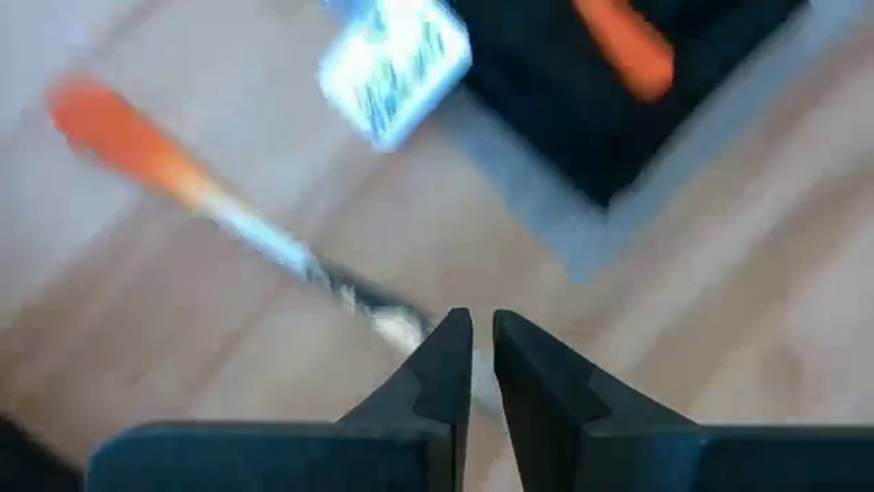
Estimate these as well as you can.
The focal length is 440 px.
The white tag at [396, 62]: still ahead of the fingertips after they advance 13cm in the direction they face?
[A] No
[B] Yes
A
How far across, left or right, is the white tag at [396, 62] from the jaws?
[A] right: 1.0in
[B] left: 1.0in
B
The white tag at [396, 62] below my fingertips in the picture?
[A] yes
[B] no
B
